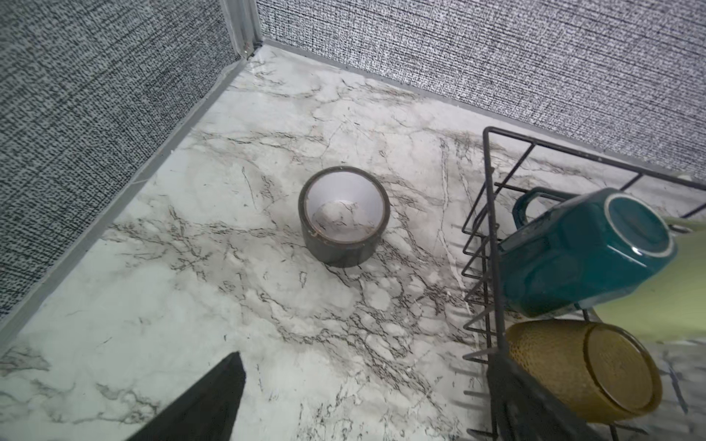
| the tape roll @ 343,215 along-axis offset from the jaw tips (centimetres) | 21.3 |
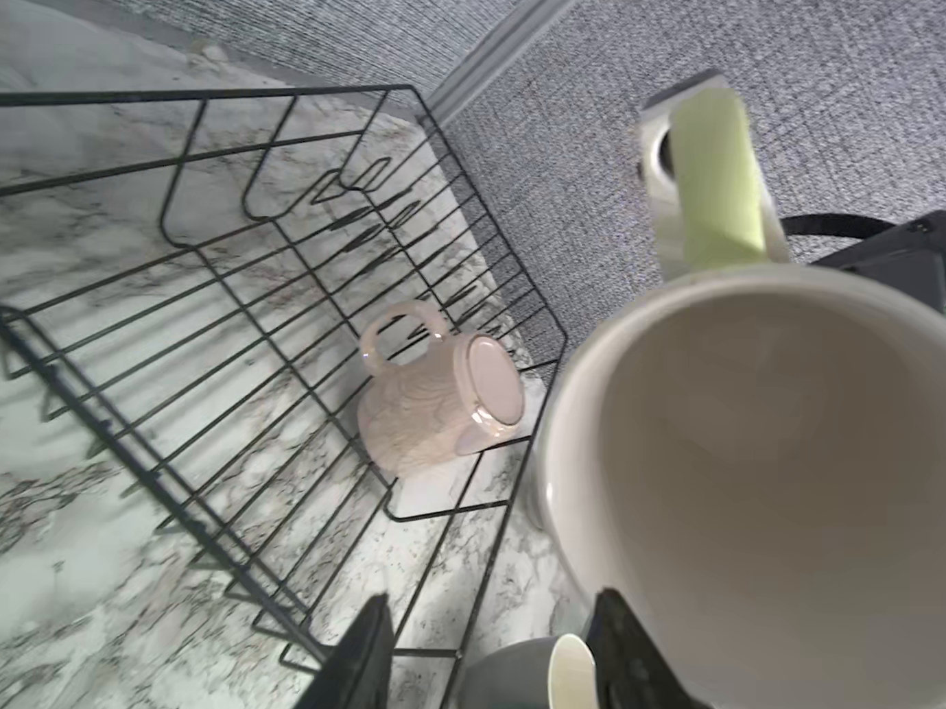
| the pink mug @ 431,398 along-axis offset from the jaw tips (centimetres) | 23.3 |
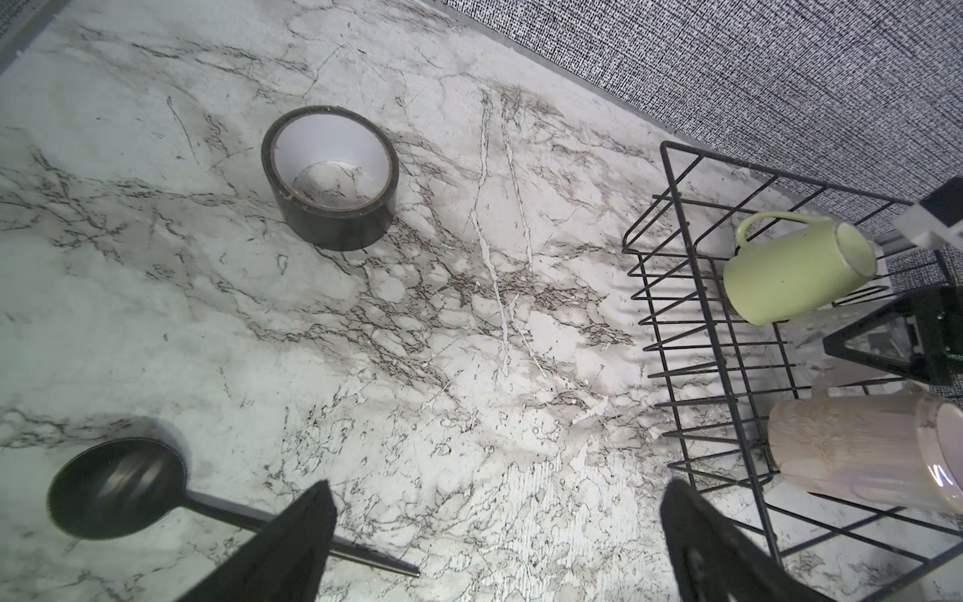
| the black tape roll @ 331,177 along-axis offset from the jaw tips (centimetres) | 25.7 |
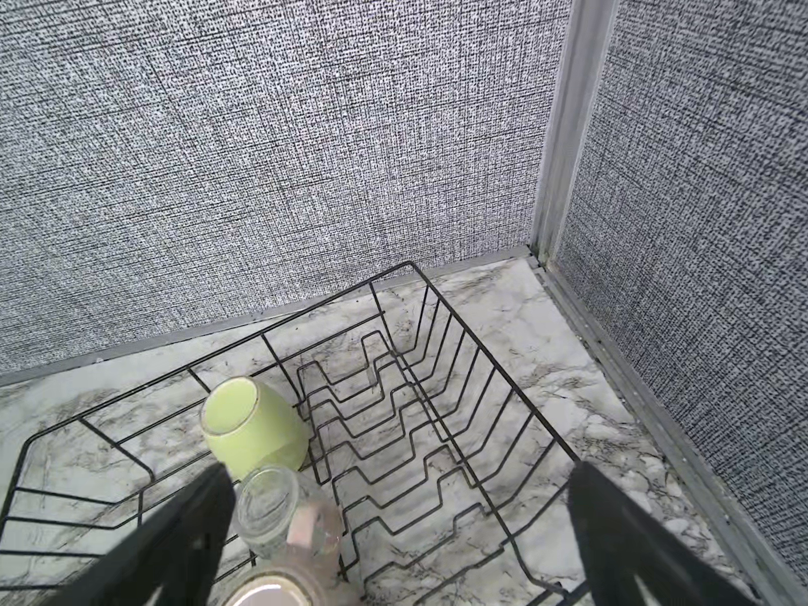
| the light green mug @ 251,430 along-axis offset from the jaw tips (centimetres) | 16.1 |
